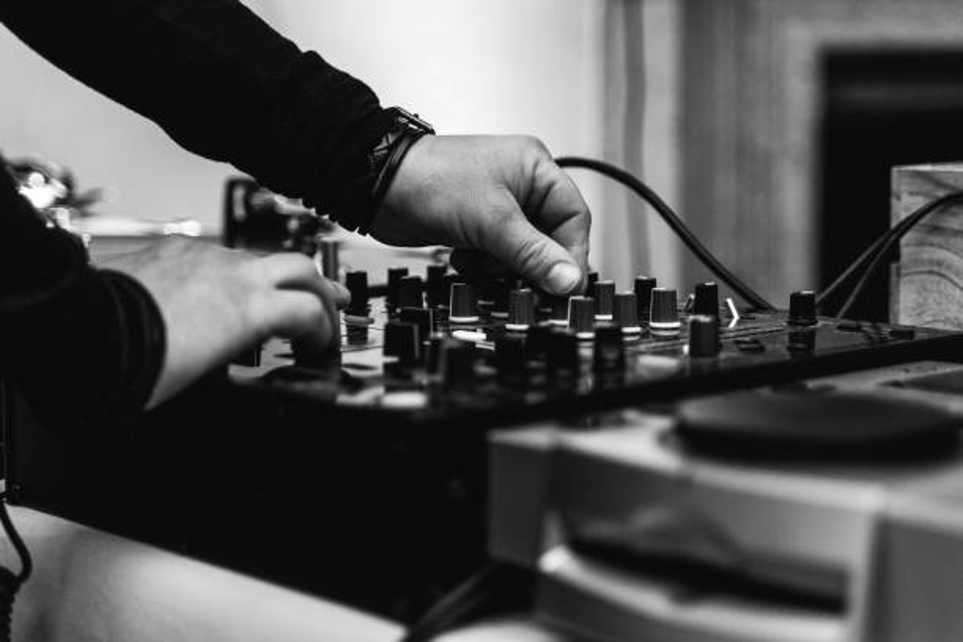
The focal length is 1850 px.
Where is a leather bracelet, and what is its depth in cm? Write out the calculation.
Location: (378, 172)
Edge pixels: (345, 227), (413, 115)
Span in pixels = √((413 - 345)² + (227 - 115)²) = 131 px
Actual span ≈ 7.0 cm
Depth = focal length × actual span / span in pixels = 1850 × 7.0 / 131 = 98.9 cm
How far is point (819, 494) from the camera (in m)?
0.61
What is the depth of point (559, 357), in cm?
76.4
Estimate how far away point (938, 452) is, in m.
0.64
